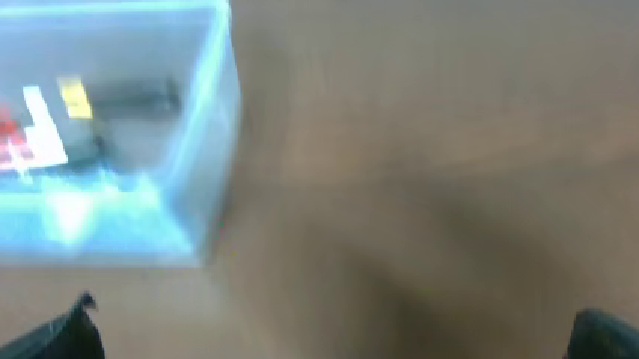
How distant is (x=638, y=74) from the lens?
406 mm

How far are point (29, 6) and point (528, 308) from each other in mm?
415

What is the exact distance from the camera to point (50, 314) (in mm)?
322

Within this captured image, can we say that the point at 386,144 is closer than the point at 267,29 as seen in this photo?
Yes

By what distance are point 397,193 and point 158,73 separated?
224 mm

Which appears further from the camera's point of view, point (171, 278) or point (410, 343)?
point (171, 278)

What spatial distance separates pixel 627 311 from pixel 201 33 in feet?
1.133

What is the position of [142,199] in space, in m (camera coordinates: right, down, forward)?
(-0.091, 0.010, 0.254)

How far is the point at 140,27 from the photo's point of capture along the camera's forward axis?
0.374 m

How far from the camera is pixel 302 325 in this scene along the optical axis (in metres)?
0.303

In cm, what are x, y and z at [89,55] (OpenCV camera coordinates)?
(-19.0, -10.3, 40.5)

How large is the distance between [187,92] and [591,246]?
337mm

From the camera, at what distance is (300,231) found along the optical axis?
13.53 inches

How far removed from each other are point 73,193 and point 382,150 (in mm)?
219

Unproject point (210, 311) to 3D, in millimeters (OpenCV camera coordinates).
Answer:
(-69, 84, 314)

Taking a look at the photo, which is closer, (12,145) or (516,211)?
(516,211)

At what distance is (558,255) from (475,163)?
3.49 inches

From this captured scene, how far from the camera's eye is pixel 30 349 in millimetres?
78

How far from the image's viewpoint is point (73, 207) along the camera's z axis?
0.263 metres

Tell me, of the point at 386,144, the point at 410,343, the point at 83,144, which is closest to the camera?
the point at 410,343

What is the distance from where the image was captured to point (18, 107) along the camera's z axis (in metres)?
0.443

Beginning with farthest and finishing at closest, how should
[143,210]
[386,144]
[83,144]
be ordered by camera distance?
1. [83,144]
2. [386,144]
3. [143,210]

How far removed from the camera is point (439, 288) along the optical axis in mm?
308
